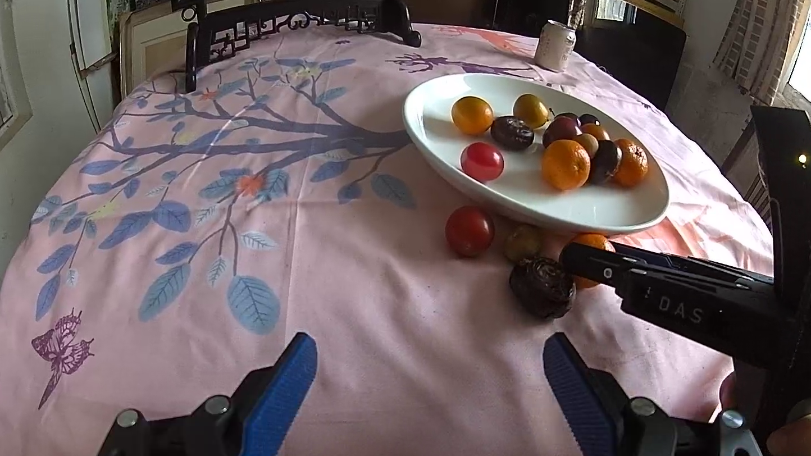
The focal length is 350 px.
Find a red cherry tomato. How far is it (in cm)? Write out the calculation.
Pixel: (470, 225)
Opposite edges: (447, 220), (491, 242)
Apparent size = √((491 − 447)² + (242 − 220)²) = 49 px
Actual size ≈ 3.0 cm
Depth = focal length × actual size / apparent size = 350 × 3.0 / 49 = 21.4 cm
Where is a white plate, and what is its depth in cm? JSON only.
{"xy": [614, 213], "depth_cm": 26.2}
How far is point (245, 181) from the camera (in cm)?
23.9
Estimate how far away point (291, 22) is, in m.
0.445
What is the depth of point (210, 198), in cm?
22.2
